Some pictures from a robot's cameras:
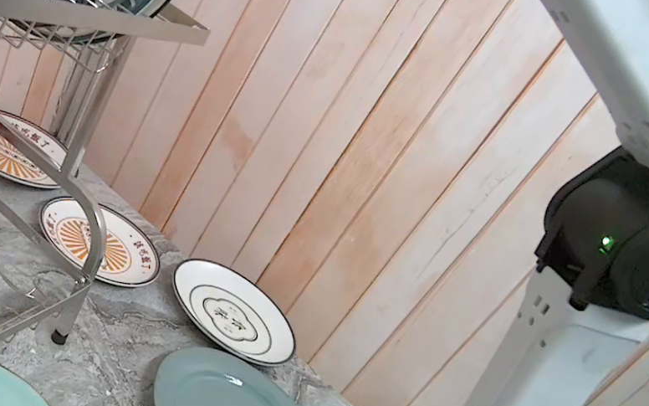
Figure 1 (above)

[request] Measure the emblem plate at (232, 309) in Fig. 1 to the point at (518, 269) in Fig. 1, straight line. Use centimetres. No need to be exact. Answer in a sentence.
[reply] The point at (518, 269) in Fig. 1 lies at a distance from the emblem plate at (232, 309) in Fig. 1 of about 38 cm.
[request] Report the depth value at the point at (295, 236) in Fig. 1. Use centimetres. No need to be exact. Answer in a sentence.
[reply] The distance from the camera to the point at (295, 236) in Fig. 1 is 91 cm.
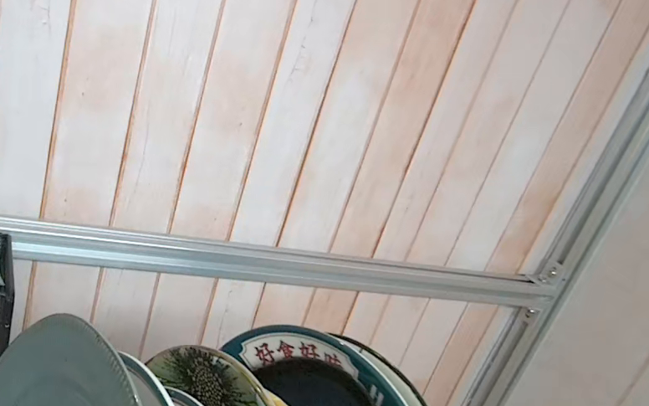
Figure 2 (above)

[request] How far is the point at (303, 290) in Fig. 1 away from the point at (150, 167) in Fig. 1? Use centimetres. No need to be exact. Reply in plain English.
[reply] Straight-line distance, the point at (303, 290) in Fig. 1 to the point at (150, 167) in Fig. 1: 33 cm.
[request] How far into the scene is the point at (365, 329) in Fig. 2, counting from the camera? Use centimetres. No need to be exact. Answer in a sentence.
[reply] In camera coordinates, the point at (365, 329) in Fig. 2 has a depth of 82 cm.
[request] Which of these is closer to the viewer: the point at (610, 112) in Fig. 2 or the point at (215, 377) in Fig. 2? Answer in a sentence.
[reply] For the point at (610, 112) in Fig. 2 versus the point at (215, 377) in Fig. 2, closer to the camera is the point at (215, 377) in Fig. 2.
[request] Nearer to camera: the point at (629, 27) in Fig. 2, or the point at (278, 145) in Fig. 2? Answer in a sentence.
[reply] Between the point at (629, 27) in Fig. 2 and the point at (278, 145) in Fig. 2, the lens is nearest to the point at (278, 145) in Fig. 2.
